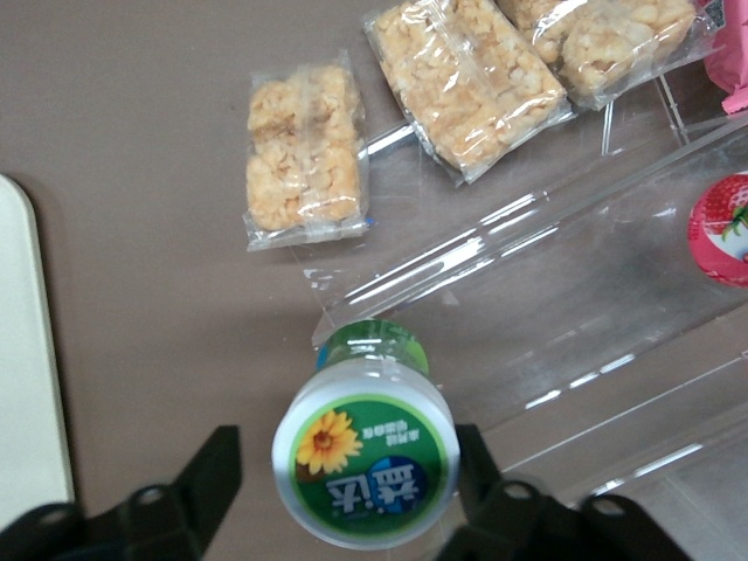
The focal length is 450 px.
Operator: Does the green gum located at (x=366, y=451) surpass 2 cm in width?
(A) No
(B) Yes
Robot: B
